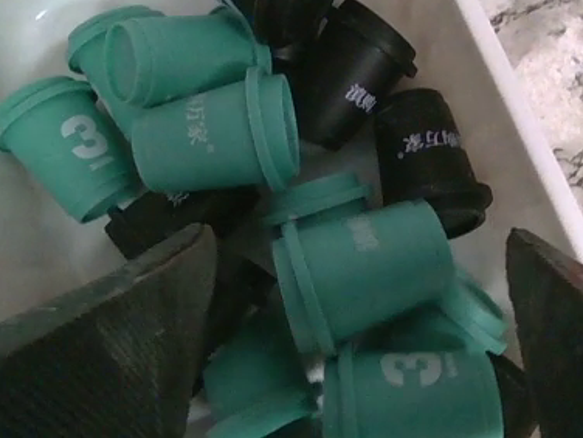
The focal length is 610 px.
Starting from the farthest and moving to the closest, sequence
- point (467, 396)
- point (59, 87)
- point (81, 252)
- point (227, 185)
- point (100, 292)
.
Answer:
point (81, 252) → point (59, 87) → point (227, 185) → point (467, 396) → point (100, 292)

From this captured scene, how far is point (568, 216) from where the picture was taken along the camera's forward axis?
5.29 inches

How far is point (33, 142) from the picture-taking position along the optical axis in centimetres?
19.9

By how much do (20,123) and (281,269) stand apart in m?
0.102

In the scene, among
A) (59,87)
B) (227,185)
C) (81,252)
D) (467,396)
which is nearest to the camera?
(467,396)

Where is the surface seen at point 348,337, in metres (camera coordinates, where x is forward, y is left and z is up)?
(0.159, -0.015, -0.030)

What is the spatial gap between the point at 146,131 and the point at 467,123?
9.3 centimetres

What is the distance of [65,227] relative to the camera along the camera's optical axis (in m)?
0.219

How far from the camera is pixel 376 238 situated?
0.503 feet

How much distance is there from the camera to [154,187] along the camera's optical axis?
173mm

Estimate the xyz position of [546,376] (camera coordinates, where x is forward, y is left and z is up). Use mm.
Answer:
(114, -49, -30)

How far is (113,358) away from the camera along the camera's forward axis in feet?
0.316

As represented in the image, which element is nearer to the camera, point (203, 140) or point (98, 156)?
point (203, 140)

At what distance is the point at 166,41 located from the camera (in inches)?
6.77

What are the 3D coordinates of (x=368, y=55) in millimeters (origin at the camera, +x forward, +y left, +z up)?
(181, -23, 50)

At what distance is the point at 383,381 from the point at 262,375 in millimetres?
38

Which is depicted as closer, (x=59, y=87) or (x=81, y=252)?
(x=59, y=87)

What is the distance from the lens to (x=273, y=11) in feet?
0.537

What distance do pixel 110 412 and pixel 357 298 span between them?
0.233 ft

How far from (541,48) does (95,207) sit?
0.529ft

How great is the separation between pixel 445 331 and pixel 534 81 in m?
0.099

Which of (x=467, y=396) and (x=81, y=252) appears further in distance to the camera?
(x=81, y=252)

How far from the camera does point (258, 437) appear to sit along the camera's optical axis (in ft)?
0.572
